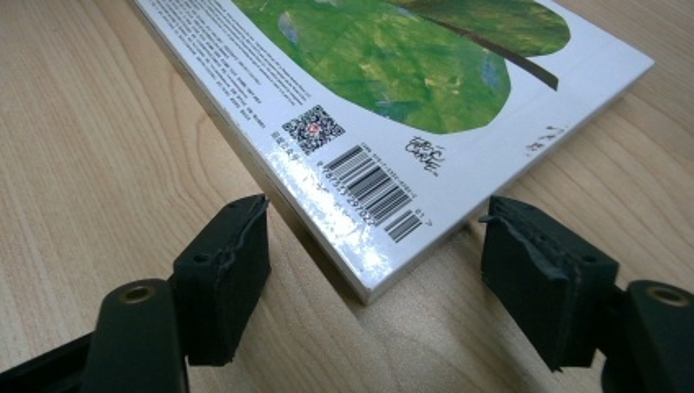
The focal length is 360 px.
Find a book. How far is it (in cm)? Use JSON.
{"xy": [393, 102], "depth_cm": 10.3}
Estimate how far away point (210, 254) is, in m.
0.06
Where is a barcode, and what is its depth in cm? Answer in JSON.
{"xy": [357, 176], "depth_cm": 9.2}
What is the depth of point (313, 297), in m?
0.10
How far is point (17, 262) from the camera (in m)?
0.11
